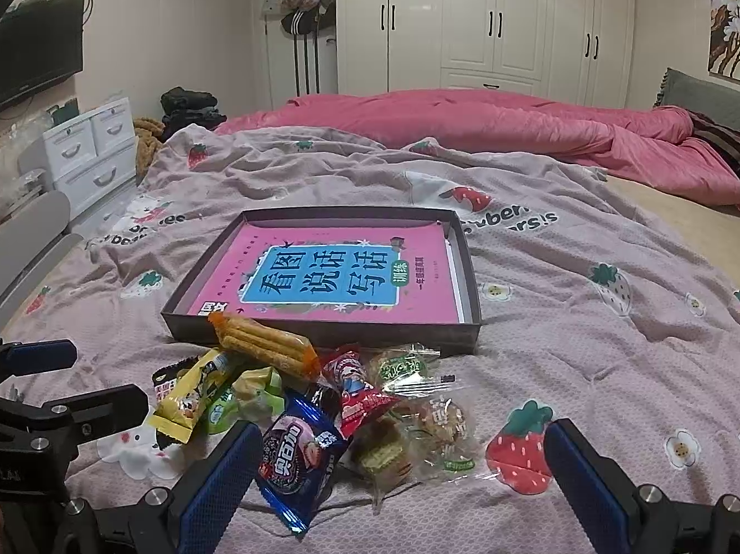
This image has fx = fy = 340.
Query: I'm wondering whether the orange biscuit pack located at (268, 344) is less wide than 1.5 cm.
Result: No
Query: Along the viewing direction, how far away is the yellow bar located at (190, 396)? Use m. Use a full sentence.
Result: From the lens, the yellow bar located at (190, 396) is about 0.202 m away.
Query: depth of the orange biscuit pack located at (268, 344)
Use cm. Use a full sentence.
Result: The distance from the camera to the orange biscuit pack located at (268, 344) is 24.2 cm.
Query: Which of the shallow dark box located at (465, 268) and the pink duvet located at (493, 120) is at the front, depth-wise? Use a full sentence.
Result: Between the pink duvet located at (493, 120) and the shallow dark box located at (465, 268), the nearer to the camera turns out to be the shallow dark box.
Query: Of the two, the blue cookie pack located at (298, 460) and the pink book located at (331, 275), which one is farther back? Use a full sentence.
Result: Depth comparison of the blue cookie pack located at (298, 460) and the pink book located at (331, 275): the farther is the pink book.
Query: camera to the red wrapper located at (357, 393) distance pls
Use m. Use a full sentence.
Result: The red wrapper located at (357, 393) is at a depth of 0.200 m.
